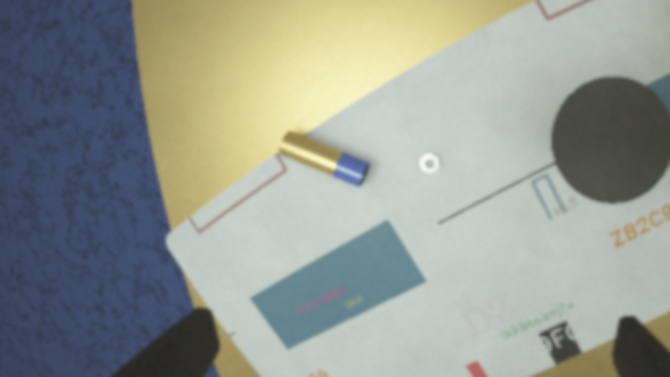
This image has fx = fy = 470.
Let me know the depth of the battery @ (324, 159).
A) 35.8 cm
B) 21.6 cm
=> A) 35.8 cm
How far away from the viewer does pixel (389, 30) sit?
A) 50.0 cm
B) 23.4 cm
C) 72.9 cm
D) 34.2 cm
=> D) 34.2 cm
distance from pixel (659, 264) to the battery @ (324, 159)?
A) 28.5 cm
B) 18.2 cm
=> A) 28.5 cm
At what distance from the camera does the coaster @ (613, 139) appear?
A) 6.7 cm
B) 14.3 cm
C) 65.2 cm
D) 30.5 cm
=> D) 30.5 cm
